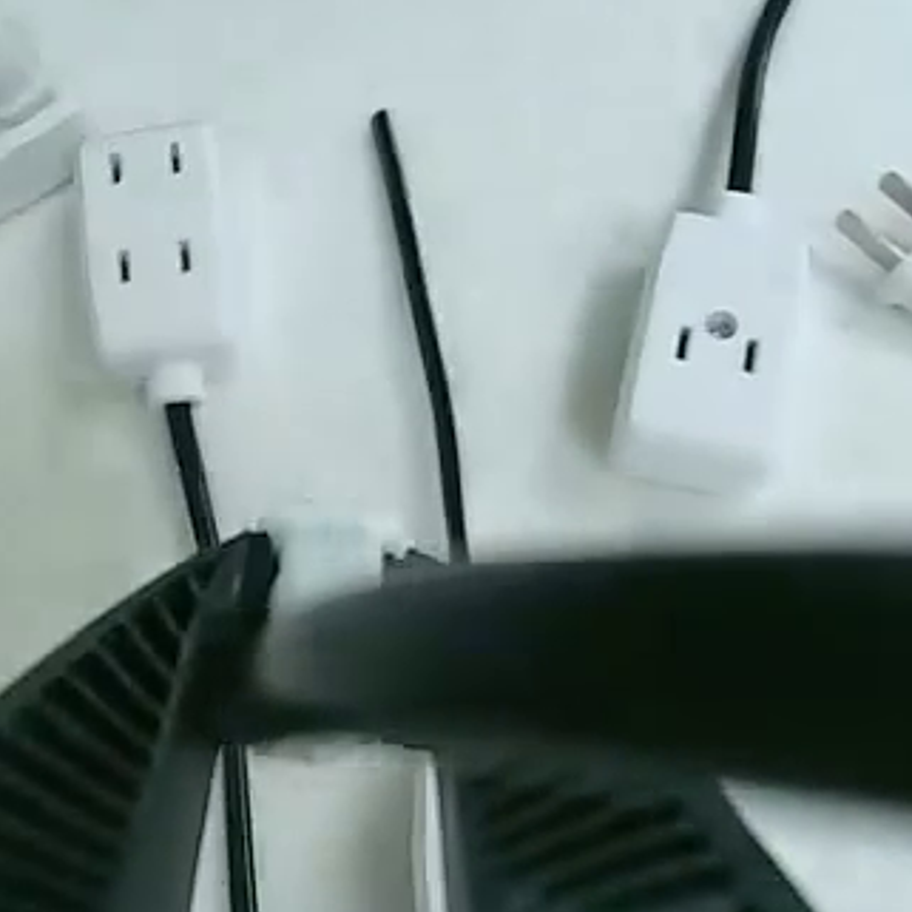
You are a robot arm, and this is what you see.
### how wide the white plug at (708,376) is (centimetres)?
~2.7 cm

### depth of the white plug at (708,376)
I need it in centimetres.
~22.7 cm

